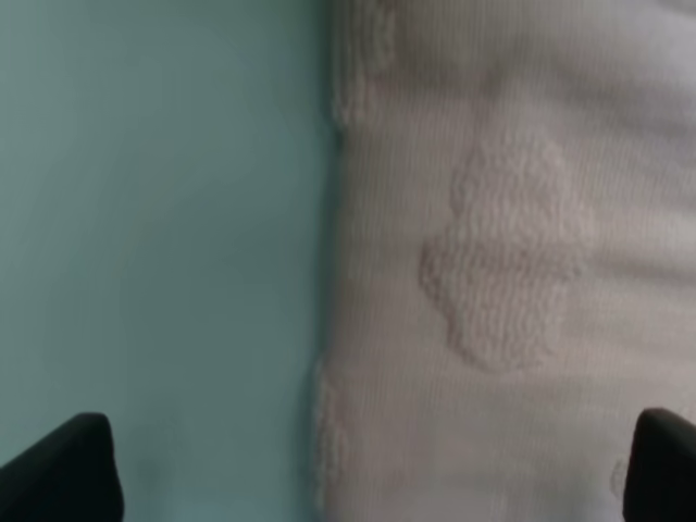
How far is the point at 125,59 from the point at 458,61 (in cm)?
6.6

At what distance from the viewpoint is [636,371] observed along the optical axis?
14.0 centimetres

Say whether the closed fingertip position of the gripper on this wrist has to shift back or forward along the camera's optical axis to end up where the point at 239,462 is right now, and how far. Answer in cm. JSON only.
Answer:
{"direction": "forward", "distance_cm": 2.8}

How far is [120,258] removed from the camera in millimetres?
140

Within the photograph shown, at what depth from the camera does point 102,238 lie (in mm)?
139

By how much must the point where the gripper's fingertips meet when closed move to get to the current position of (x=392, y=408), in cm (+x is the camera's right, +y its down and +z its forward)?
(0.5, -0.1, 2.0)

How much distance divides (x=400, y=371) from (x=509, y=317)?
2.5 cm

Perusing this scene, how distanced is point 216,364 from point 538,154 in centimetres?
8.0

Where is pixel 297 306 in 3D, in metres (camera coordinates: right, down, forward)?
(-0.011, 0.009, 0.141)

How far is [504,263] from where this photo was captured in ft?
0.44

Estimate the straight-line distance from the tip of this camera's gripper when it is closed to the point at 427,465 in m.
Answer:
0.03

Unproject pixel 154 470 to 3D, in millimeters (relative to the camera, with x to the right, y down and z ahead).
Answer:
(-43, 46, 149)

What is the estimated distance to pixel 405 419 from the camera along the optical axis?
0.458 feet

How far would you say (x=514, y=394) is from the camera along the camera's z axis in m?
0.14

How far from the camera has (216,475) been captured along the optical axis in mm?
149

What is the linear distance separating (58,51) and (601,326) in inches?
4.87

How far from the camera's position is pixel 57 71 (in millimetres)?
133

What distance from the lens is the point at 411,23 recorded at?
126 mm

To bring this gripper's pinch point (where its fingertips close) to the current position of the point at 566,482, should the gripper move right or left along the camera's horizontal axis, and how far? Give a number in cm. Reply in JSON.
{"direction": "right", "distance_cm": 4.3}

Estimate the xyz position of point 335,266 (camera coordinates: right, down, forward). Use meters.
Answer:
(-0.002, 0.000, 0.138)

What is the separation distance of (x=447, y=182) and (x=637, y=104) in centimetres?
3.9

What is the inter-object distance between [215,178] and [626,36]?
85mm
